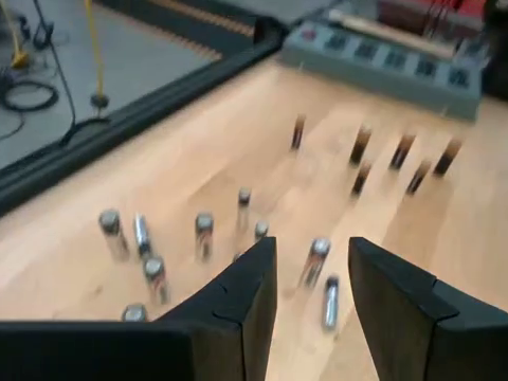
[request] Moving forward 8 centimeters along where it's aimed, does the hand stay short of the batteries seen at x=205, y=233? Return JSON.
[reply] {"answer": true}
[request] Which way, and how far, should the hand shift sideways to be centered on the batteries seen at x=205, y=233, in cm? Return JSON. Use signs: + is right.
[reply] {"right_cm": -7}
